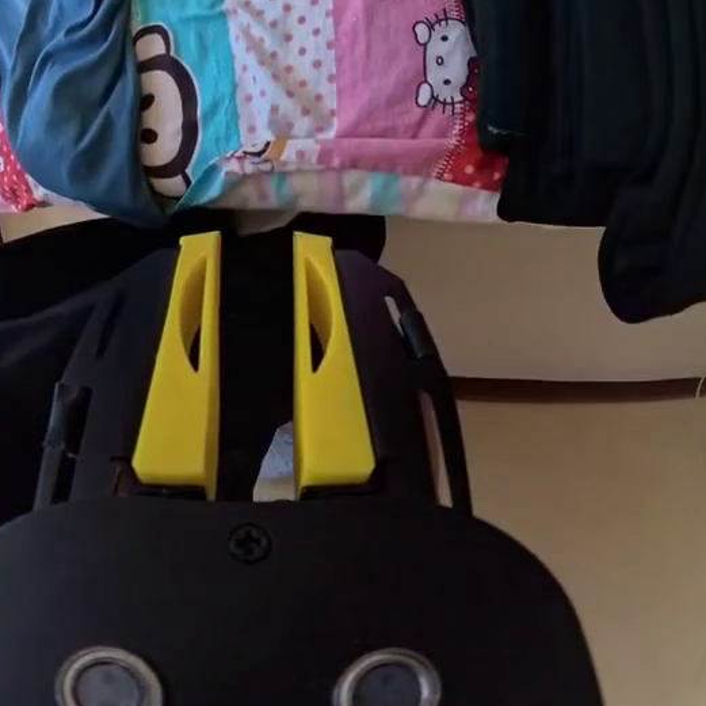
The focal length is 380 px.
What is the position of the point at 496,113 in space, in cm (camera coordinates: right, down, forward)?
(10.1, -14.2, 20.8)

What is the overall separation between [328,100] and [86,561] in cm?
31.6

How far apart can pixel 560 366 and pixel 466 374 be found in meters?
0.25

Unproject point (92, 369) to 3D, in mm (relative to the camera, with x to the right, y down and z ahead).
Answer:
(-54, 6, 68)

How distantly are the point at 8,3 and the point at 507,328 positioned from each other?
3.709 ft

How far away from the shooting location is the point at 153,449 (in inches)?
2.47

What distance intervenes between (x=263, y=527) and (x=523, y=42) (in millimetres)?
265

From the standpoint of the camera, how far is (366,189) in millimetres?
308

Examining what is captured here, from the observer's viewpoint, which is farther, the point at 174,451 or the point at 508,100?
the point at 508,100

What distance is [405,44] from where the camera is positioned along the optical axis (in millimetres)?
235

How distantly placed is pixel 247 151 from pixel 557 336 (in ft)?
2.96

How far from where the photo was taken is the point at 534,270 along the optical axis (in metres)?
0.84

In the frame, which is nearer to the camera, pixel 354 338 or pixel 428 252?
pixel 354 338

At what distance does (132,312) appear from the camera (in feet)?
0.26

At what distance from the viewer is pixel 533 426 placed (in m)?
0.96

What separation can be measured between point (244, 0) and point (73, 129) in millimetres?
216

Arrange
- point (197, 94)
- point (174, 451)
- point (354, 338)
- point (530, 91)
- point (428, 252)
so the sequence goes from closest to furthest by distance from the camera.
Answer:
point (174, 451) < point (354, 338) < point (530, 91) < point (197, 94) < point (428, 252)

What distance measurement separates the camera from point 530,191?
25.2cm

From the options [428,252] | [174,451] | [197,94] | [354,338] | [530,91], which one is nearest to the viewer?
[174,451]

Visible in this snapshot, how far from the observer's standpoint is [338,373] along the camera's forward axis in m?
0.08

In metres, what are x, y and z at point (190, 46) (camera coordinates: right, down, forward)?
(-0.134, -0.272, 0.242)

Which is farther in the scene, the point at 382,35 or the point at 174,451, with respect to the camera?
the point at 382,35

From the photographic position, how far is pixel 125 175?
0.959 ft
